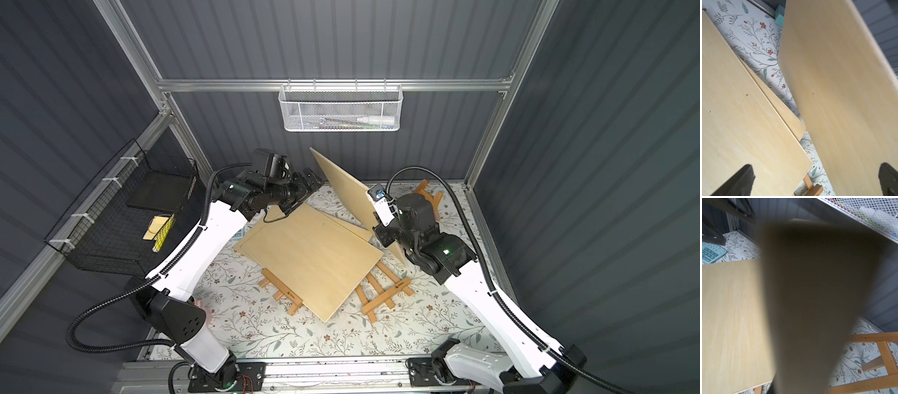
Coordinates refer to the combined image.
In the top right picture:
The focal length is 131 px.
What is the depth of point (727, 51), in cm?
29.7
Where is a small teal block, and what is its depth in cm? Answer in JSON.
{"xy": [779, 16], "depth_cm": 40.3}
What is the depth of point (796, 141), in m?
0.38
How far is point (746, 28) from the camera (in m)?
0.36
